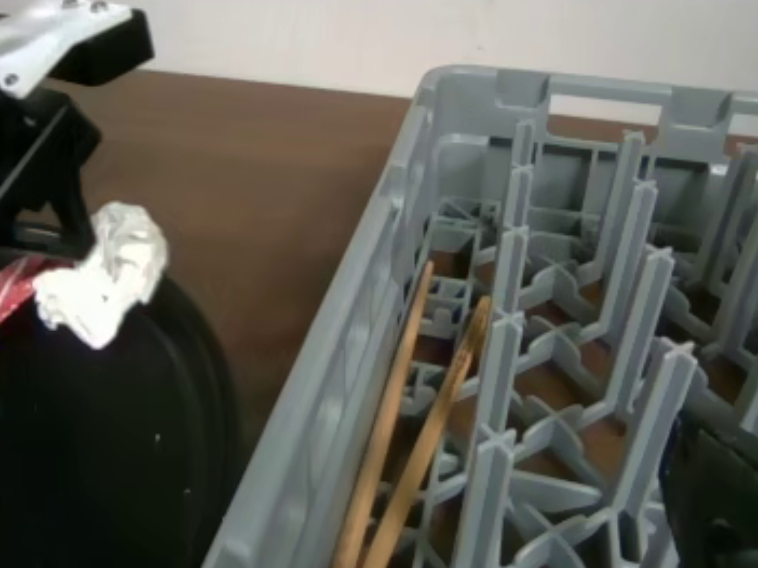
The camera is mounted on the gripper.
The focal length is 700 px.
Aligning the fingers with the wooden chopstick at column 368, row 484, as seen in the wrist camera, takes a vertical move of 13.5 cm down.
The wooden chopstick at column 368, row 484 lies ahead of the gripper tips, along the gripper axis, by 11.5 cm.
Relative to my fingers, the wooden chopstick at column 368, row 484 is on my right.
